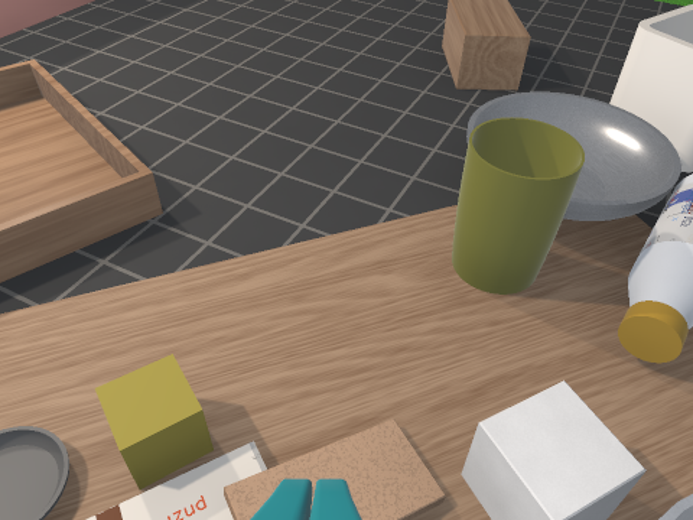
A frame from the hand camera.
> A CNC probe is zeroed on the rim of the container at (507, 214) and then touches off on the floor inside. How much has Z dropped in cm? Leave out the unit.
7.7
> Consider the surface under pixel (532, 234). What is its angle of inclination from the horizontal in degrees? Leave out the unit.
88
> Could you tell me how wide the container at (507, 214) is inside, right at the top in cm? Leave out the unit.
5.7
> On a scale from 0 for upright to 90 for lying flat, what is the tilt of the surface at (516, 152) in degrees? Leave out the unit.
1
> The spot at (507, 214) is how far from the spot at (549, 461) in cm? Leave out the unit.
12.8
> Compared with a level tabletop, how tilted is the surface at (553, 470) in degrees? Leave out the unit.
0
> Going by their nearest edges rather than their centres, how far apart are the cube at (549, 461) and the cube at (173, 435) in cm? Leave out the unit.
11.2
